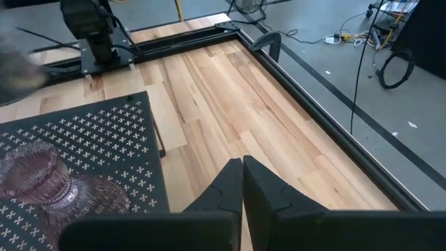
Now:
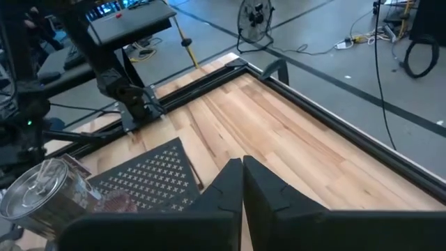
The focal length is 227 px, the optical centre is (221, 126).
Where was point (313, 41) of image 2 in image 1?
[304, 28]
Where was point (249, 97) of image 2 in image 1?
[234, 66]
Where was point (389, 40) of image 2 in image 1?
[373, 46]
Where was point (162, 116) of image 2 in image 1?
[131, 65]
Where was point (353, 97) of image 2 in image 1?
[328, 93]
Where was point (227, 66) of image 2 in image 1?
[217, 27]
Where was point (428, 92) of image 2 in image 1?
[393, 104]
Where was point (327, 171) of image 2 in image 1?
[301, 162]
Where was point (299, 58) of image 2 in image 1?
[286, 42]
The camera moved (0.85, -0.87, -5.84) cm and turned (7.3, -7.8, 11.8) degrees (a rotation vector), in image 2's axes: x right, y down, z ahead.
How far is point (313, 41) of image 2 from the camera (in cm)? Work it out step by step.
Match in image 1: (304, 28)
Lens distortion: small
With the camera's turn undone = (304, 28) rotated by (-7.3, 7.8, -11.8) degrees = (316, 39)
Shift in x = 316 - 313 = 3 px, too small to triangulate
Estimated depth ~ 255.9 cm
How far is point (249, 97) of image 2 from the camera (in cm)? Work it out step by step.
Match in image 1: (234, 66)
Lens distortion: small
With the camera's turn undone = (234, 66) rotated by (-7.3, 7.8, -11.8) degrees = (255, 91)
Shift in x = 255 - 249 = 6 px, too small to triangulate
Estimated depth ~ 65.6 cm
